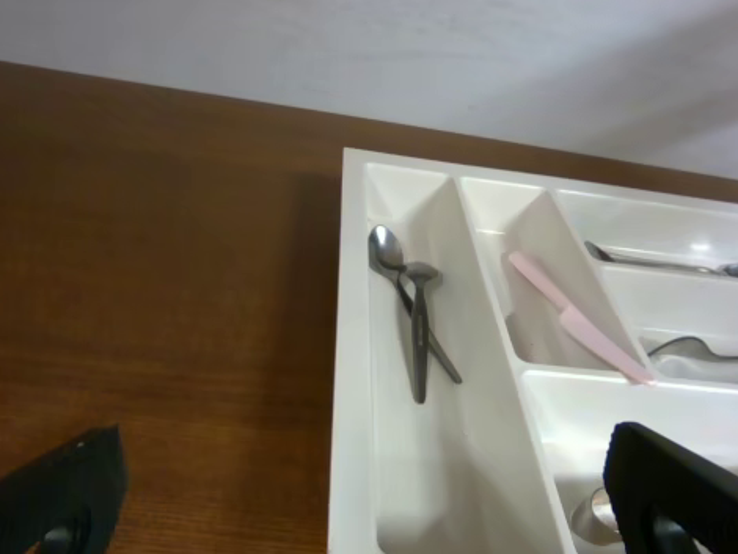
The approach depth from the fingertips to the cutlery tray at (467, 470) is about 12.6 cm.
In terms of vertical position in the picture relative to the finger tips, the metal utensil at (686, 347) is further up.
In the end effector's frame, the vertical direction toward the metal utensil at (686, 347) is down.
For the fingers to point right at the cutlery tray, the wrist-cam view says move down.
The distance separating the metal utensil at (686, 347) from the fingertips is 33.2 cm.
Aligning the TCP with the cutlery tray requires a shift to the right.
